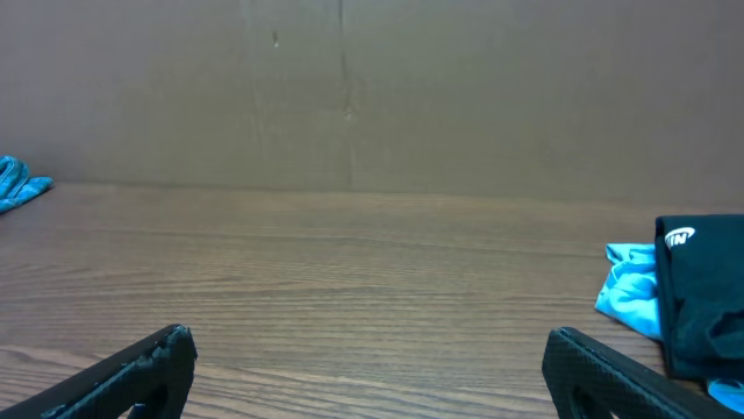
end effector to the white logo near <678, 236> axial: 239 millimetres
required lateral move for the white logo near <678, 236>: right
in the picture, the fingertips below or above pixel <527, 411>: above
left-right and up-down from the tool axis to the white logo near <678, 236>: right: 290 millimetres; down: 99 millimetres
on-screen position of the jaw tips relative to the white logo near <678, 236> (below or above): below
